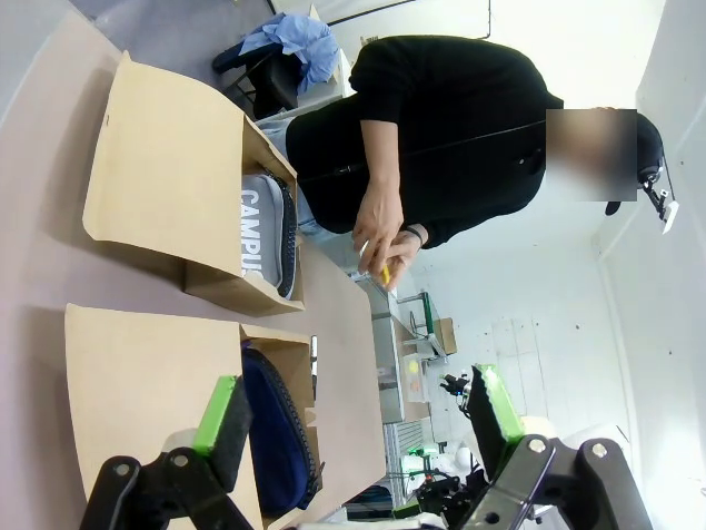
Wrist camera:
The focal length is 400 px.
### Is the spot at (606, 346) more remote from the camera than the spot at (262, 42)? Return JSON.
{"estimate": true}

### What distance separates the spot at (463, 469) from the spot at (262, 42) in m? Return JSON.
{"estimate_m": 2.53}

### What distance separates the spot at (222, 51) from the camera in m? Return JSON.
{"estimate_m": 2.16}

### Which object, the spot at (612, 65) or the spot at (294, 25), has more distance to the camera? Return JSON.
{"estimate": "spot at (612, 65)"}

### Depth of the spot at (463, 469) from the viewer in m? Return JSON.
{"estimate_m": 1.88}

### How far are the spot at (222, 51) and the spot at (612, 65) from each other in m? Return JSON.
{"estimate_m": 2.78}

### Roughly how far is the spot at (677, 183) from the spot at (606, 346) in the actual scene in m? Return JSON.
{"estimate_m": 1.62}

